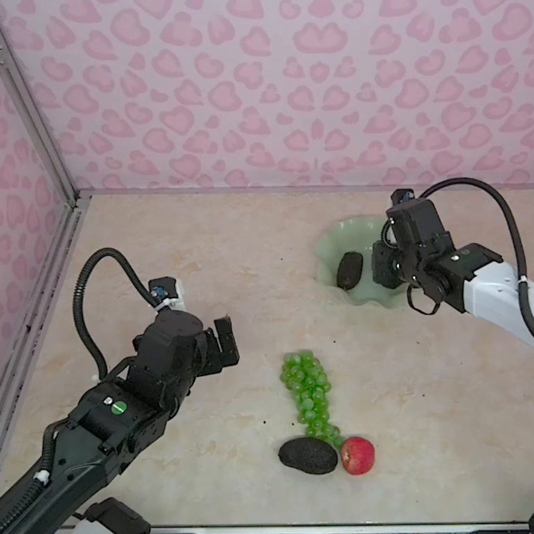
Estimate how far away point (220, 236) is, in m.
1.14
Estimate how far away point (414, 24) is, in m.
0.96
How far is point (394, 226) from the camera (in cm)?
71.6
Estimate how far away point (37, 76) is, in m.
1.03
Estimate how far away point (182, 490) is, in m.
0.82
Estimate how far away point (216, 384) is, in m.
0.93
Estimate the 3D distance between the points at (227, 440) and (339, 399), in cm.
20.5
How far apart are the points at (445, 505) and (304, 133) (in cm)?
76.6
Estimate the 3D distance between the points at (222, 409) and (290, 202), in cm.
51.4
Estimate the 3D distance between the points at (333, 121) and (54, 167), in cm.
64.2
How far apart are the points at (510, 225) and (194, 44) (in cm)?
67.3
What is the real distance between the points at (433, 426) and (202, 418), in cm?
39.4
